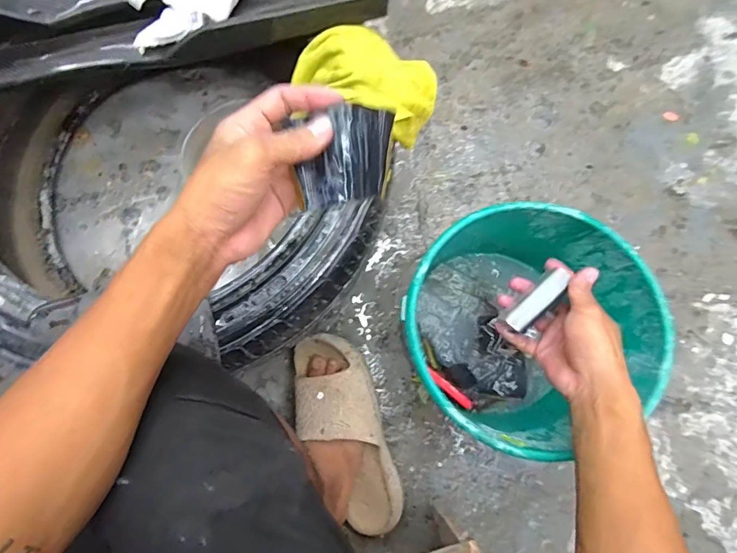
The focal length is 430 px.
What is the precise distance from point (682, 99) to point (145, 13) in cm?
95.8

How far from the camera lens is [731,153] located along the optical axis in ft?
2.857

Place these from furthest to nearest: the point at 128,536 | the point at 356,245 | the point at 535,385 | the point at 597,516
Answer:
the point at 535,385 > the point at 356,245 > the point at 597,516 > the point at 128,536

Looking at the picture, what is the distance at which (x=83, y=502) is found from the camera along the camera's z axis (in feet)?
0.784

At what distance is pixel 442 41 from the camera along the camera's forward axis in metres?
0.865

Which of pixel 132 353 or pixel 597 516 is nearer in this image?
pixel 132 353

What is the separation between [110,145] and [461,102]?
2.273ft

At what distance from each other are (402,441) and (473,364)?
0.181 m

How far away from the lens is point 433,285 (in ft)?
2.226

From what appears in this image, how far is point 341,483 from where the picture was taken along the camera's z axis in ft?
2.130

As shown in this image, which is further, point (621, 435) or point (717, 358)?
point (717, 358)

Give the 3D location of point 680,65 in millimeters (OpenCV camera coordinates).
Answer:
(607, -417, 896)

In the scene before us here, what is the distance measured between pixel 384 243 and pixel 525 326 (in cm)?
34.2

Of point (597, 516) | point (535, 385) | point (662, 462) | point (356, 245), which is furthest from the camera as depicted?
point (662, 462)

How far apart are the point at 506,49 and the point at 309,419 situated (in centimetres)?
79.5

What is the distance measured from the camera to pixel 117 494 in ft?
0.876

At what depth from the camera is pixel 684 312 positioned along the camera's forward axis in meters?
0.801

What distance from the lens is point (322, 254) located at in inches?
20.04

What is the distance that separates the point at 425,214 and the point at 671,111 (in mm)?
517

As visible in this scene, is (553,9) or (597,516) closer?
(597,516)

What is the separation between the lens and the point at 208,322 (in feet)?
1.571

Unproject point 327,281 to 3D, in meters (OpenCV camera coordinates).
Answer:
(-0.051, 0.005, 0.517)

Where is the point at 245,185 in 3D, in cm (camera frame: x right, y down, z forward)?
(-7.6, -5.6, 25.5)
